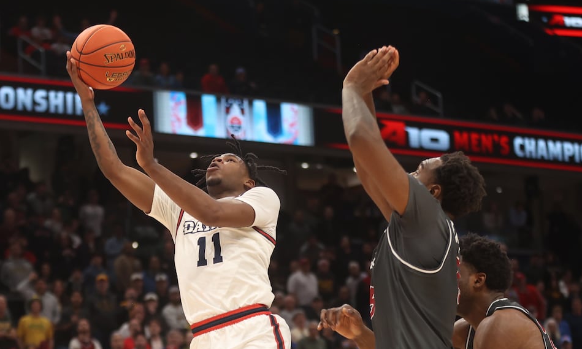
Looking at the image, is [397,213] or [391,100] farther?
[391,100]

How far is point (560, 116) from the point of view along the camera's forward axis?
2770 cm

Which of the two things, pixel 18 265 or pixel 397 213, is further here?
pixel 18 265

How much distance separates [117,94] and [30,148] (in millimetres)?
4636

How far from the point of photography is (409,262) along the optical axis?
184 inches

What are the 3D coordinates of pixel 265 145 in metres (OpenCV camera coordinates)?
(-0.43, -0.49, 20.76)

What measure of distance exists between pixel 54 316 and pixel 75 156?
22.4ft

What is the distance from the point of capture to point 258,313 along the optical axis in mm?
5856

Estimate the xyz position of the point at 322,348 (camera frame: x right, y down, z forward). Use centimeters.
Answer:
(41, 226, 1582)

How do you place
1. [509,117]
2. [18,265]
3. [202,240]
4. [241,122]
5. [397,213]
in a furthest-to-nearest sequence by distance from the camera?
[509,117] > [241,122] > [18,265] > [202,240] > [397,213]

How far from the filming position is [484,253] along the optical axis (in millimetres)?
5571

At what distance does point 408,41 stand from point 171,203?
74.8 ft

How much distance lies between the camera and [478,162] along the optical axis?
22745mm

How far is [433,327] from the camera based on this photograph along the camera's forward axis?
4.69 m

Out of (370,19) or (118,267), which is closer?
(118,267)

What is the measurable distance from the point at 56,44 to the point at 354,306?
260 inches

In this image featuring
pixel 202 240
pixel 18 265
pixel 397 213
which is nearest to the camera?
pixel 397 213

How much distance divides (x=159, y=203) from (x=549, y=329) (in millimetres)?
13037

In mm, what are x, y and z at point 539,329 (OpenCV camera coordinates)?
(1112, 695, 5477)

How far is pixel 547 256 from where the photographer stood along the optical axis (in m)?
23.3

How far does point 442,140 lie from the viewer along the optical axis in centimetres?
2192

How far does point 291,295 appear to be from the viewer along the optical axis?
17046 millimetres

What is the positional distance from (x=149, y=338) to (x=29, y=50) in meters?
6.98
